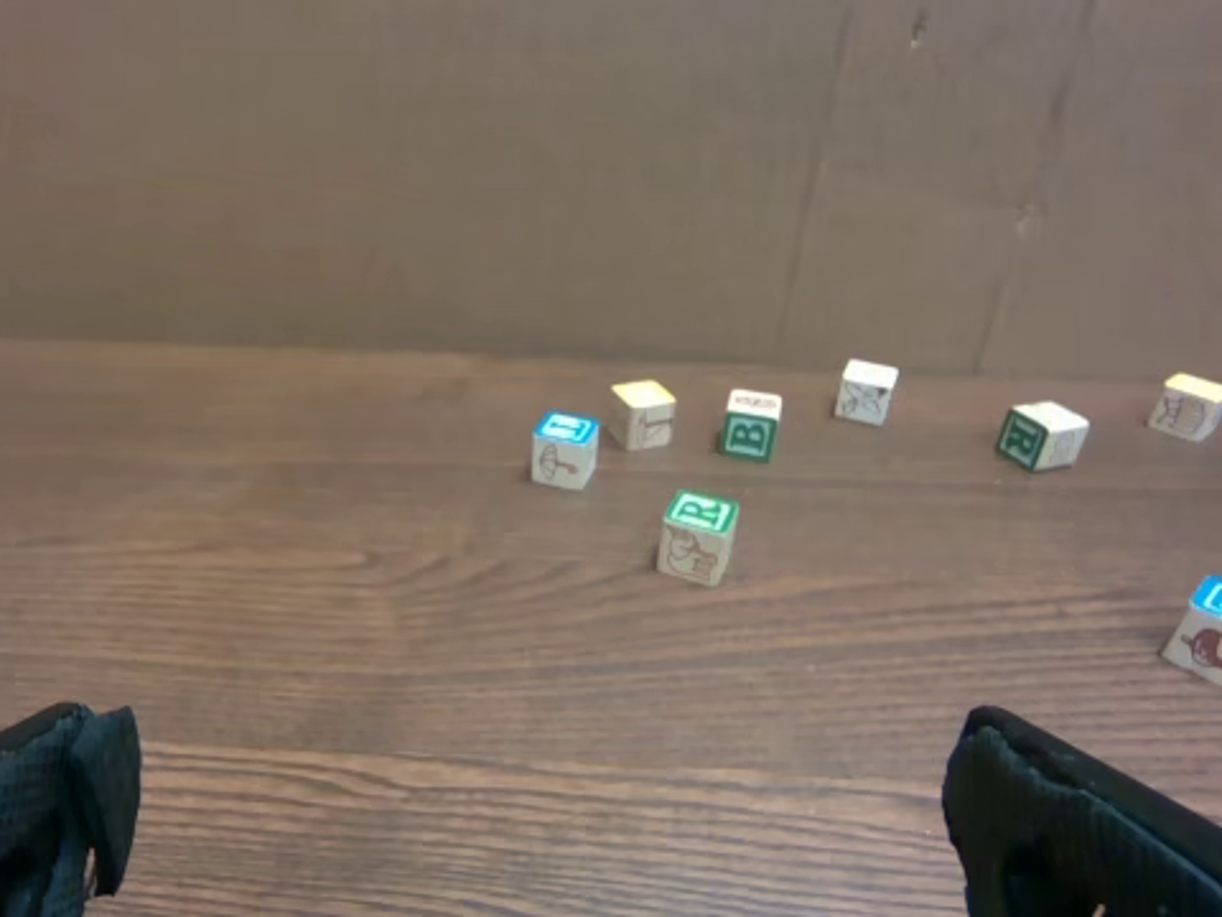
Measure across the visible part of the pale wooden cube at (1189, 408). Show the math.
Physical size ≈ 3.8 cm
Edges: (1180, 437), (1200, 379)
Size in the image = √((1200 - 1180)² + (437 - 379)²) = 61 px
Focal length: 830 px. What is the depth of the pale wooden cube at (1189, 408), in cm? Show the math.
Depth = focal length · physical size / size in the image = 830 · 3.8 / 61 = 51.7 cm
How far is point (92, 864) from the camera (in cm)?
9.2
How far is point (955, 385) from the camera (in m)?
0.59
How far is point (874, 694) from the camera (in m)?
0.33
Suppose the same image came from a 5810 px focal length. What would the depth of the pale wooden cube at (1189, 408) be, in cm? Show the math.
Depth = focal length · physical size / size in the image = 5810 · 3.8 / 61 = 361.9 cm
